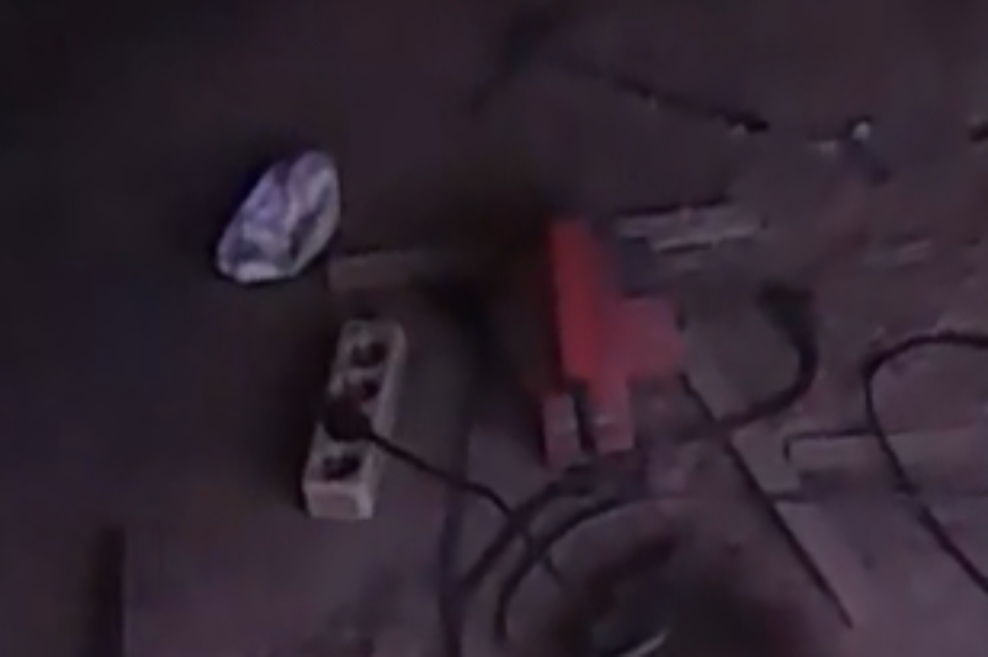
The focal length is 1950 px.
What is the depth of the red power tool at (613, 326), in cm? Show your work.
Edge pixels: (578, 217), (575, 464)
Actual size across the line of sight ≈ 20.4 cm
Apparent size = √((578 - 575)² + (464 - 217)²) = 247 px
Depth = focal length · actual size / apparent size = 1950 · 20.4 / 247 = 161.1 cm
